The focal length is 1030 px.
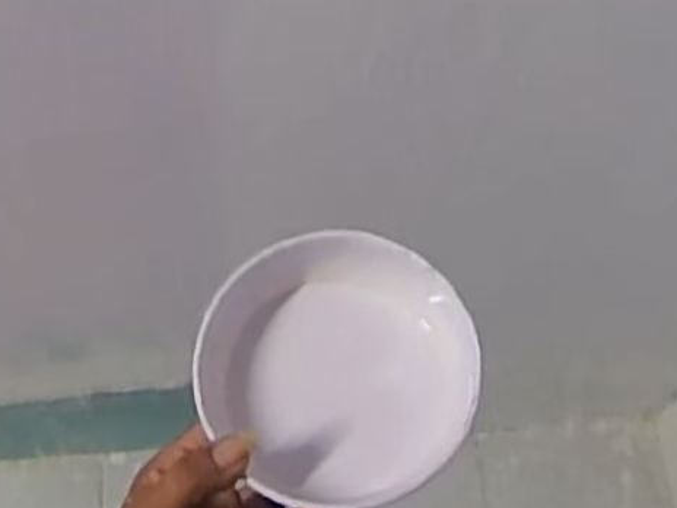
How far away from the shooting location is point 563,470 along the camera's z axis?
5.410 feet

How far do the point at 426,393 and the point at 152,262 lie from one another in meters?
0.893

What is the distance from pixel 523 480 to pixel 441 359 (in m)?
1.189

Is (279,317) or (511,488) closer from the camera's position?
(279,317)

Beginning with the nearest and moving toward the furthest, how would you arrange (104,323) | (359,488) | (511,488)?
(359,488) < (104,323) < (511,488)

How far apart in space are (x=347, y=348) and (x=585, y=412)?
1.216m

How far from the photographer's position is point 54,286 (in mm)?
1348

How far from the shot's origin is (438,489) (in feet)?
5.319

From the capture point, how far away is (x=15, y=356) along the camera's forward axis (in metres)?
1.369

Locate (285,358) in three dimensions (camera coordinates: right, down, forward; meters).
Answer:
(-0.028, 0.054, 0.536)

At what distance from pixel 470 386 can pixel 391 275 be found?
0.070 meters

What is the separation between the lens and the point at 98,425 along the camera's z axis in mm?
1471

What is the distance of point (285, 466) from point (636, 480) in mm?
1275

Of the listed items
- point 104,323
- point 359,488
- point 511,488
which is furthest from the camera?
point 511,488

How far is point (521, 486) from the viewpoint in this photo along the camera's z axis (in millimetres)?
1630

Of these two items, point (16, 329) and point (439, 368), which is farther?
point (16, 329)

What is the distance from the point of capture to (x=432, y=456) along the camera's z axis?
1.626ft

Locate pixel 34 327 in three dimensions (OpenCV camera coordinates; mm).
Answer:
(-403, 98, 1360)

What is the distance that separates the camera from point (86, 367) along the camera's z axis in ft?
4.468

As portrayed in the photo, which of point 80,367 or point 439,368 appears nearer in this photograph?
point 439,368

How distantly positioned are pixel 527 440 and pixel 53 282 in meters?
0.789

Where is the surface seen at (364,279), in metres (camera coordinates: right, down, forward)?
(0.013, 0.013, 0.532)

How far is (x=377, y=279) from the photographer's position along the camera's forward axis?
1.739 ft
